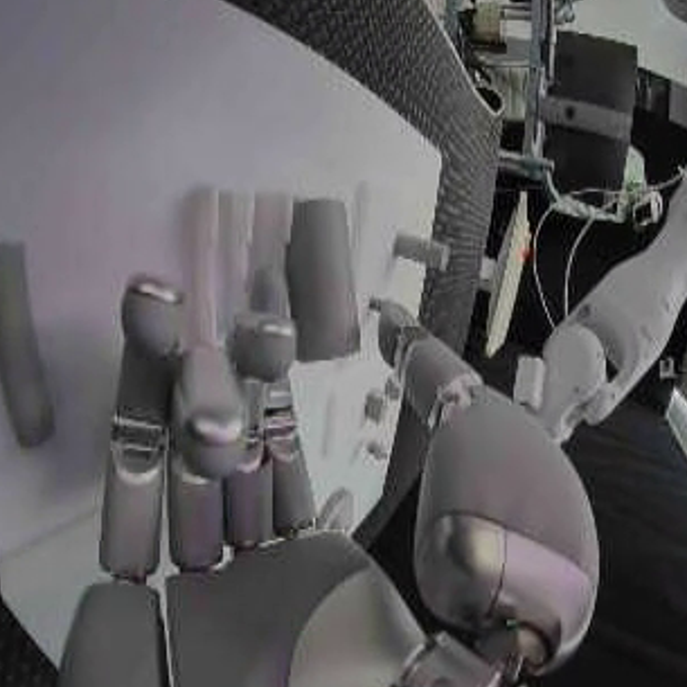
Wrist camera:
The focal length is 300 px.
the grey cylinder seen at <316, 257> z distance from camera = 0.127 meters
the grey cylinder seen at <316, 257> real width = 0.028 meters
